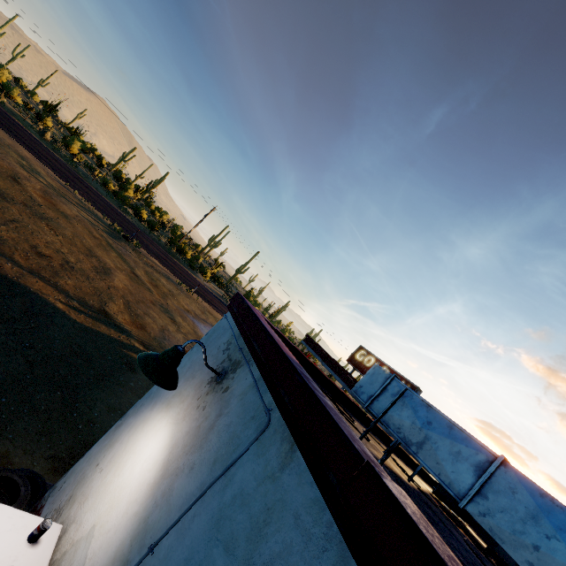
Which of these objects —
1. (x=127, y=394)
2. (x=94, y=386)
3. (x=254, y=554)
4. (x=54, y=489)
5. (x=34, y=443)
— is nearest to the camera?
(x=254, y=554)

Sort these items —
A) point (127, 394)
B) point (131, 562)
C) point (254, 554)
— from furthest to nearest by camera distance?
point (127, 394) > point (131, 562) > point (254, 554)

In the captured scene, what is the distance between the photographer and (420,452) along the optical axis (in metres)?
2.13

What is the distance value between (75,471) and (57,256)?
1075 centimetres

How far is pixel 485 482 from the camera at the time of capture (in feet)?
5.86

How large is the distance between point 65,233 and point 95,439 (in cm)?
1197

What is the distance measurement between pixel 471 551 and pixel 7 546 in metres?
4.37

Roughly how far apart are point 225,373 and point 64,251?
13105 mm

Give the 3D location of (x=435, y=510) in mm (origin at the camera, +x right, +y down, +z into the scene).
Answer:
(1779, 2656, 3301)

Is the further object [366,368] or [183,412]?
[366,368]

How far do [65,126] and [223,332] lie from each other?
77769 mm

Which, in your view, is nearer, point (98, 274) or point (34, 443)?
point (34, 443)

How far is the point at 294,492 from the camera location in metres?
1.47

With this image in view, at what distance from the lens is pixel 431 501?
11.8ft

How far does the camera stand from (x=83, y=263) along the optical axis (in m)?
12.8

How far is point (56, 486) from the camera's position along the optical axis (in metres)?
3.59

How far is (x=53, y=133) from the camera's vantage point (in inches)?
1569

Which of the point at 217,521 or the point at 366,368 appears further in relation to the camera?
the point at 366,368

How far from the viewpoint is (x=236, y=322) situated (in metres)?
3.35

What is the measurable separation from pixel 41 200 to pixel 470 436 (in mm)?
19920

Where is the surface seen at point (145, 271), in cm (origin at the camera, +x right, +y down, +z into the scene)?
(-953, -83, 1961)

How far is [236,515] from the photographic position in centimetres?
160

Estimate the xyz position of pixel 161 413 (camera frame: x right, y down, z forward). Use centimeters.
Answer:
(-133, 143, 310)
